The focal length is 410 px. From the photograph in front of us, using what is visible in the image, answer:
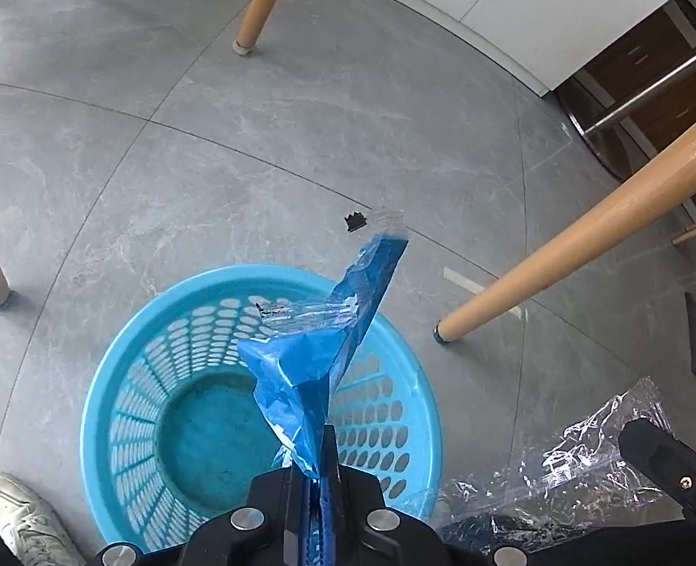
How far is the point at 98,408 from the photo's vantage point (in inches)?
8.57

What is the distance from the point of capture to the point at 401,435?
0.332m

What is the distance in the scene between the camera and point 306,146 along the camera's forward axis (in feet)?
2.254

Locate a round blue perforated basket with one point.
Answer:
(147, 369)

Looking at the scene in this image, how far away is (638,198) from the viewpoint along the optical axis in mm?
293

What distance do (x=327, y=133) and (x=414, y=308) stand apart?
354mm

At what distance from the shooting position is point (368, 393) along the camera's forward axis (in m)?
0.366

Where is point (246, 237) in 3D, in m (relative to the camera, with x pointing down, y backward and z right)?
(-0.069, -0.580, -0.146)

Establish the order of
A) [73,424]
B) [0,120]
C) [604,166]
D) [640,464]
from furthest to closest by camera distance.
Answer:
[604,166]
[0,120]
[73,424]
[640,464]

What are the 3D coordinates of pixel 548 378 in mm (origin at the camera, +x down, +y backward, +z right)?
(181, -753, 417)

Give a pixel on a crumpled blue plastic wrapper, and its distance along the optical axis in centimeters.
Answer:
(307, 369), 9.6 centimeters

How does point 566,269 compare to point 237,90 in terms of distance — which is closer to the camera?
point 566,269

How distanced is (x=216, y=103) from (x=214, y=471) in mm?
592

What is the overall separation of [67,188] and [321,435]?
595 millimetres

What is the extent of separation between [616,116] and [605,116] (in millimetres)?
48

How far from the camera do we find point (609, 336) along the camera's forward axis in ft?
3.024

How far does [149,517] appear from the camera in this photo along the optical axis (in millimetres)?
261

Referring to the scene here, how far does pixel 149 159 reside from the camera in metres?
0.558

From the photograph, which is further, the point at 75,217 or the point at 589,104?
the point at 589,104
